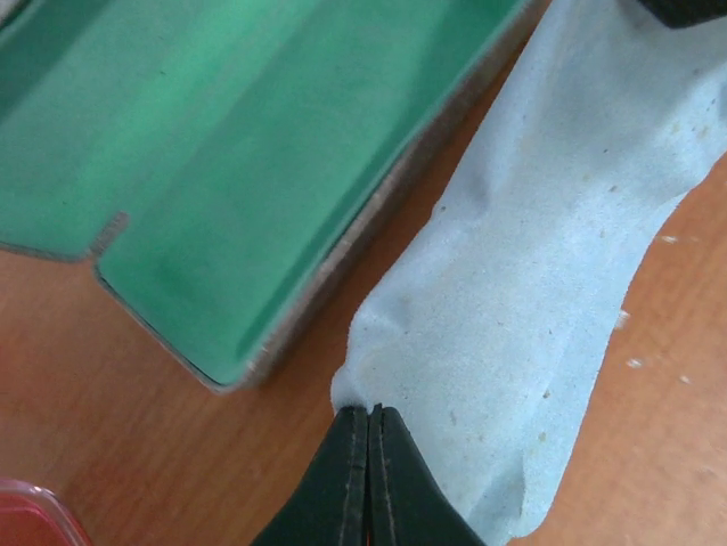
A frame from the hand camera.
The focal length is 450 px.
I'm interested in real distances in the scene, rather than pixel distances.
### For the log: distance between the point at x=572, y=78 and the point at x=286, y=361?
about 10.7 cm

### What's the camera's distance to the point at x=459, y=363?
about 10.0 cm

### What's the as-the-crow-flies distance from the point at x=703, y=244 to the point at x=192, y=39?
about 16.1 cm

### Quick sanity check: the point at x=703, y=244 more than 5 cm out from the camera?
yes

